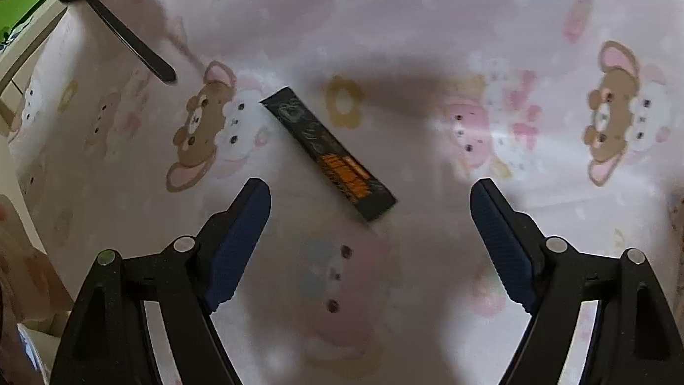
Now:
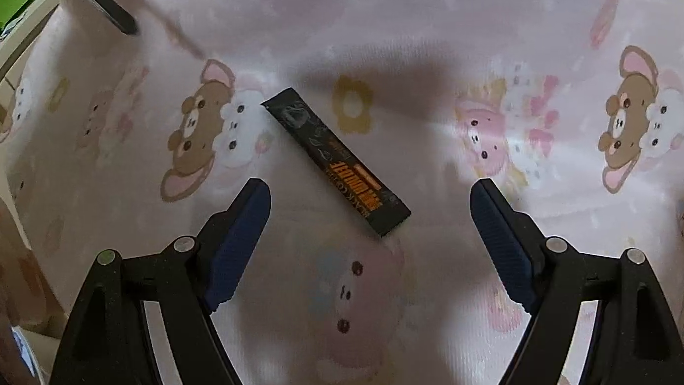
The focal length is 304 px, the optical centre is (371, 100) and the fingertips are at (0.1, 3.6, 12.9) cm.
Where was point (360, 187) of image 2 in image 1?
[350, 176]
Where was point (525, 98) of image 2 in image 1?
[505, 92]
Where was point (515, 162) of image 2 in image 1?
[499, 154]
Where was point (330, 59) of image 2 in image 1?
[323, 60]
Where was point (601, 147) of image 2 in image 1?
[586, 141]
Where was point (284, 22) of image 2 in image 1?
[279, 26]
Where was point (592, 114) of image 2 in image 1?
[575, 108]
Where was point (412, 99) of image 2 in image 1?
[398, 96]
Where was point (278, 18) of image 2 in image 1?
[274, 23]
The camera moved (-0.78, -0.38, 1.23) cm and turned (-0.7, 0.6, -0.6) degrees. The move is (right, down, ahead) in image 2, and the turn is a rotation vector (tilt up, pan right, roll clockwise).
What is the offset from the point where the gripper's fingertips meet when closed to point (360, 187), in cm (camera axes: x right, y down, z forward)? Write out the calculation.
In image 1: (350, 176)
Lens distortion: small
With the camera's turn undone = (350, 176) rotated by (0.7, -0.6, 0.6) degrees = (346, 172)
Parallax in y = 172 - 187 = -15 px
Pixels from centre = 172 - 100 = 72 px
Depth = (focal length × move down - pixels from centre × move ahead) / parallax = (304 × (-0.38) - 72 × 1.23) / (-15) = (-115.52 - 88.56) / (-15) = -204.08 / (-15) = 13.6 cm
Right of the camera = (x - centre x) × depth / focal length = (360 - 371) × 13.6 / 304 = -0.5 cm
Down from the camera = (y - centre y) × depth / focal length = (187 - 100) × 13.6 / 304 = 3.9 cm
From the fingertips = (right, down, depth) - fingertips = (-0.5, 3.9, 13.6) - (0.1, 3.6, 12.9) = (-0.6, 0.3, 0.7) cm
Would closing now pinch that exact spot? maybe
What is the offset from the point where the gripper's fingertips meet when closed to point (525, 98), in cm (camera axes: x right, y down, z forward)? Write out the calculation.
In image 1: (505, 92)
Lens distortion: too large to triangulate
Depth ≈ 13.6 cm
Right of the camera ≈ 7.6 cm
Down from the camera ≈ -0.1 cm
From the fingertips = (right, down, depth) - fingertips = (7.6, -0.1, 13.6) - (0.1, 3.6, 12.9) = (7.5, -3.7, 0.7) cm
Would closing now pinch that exact spot? no
